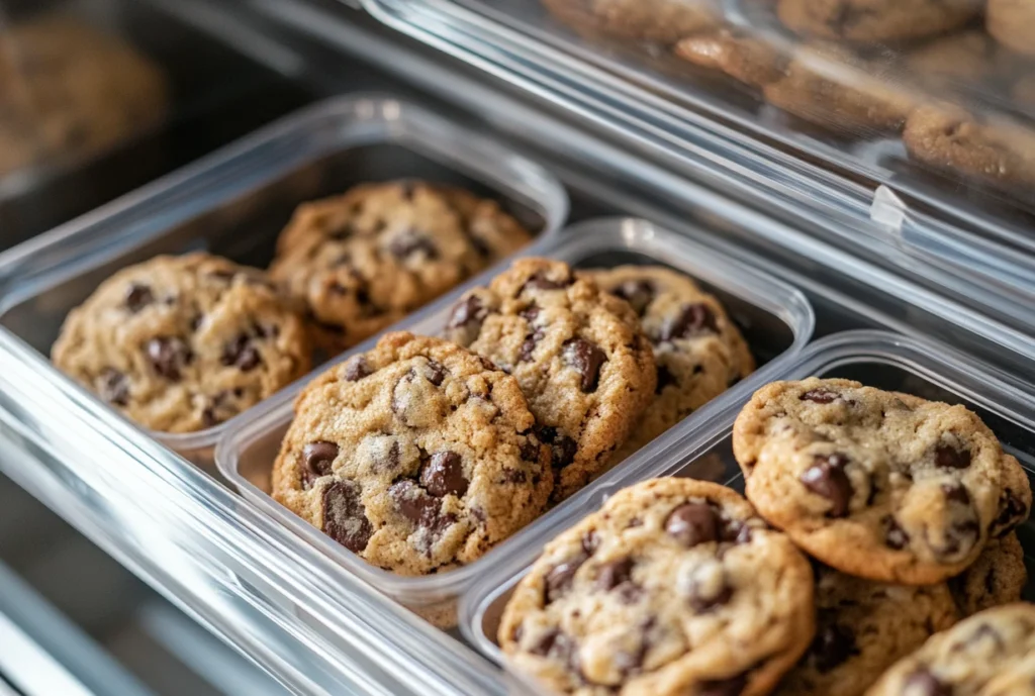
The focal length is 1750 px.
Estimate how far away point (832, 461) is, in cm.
39.9
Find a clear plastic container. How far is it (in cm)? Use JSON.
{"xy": [575, 247], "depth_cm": 54.2}
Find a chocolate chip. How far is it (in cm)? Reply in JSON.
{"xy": [346, 516], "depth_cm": 44.2}
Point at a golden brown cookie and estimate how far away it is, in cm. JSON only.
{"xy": [184, 342], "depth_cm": 51.6}
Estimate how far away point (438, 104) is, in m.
0.607
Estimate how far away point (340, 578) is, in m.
0.424
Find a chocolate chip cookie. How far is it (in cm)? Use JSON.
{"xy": [413, 455], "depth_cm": 44.7}
